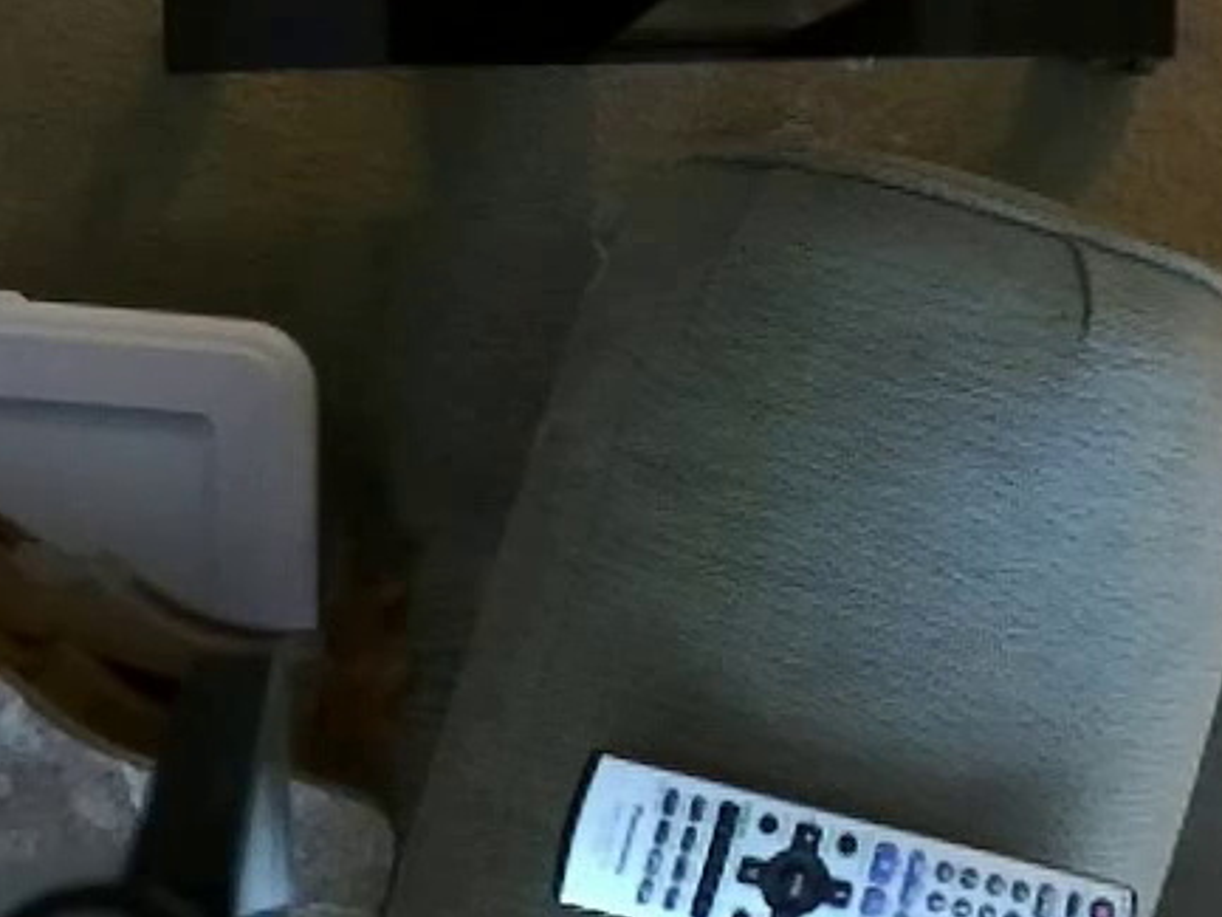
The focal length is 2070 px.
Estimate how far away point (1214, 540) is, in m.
0.735
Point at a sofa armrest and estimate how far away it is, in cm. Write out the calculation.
Pixel: (901, 506)
Endpoints: (492, 573), (1183, 795)
Size in the image = √((1183 - 492)² + (795 - 573)²) = 726 px
Physical size ≈ 25.9 cm
Distance = focal length · physical size / size in the image = 2070 · 25.9 / 726 = 73.8 cm
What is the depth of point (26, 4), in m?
1.405
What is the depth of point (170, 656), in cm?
99.4
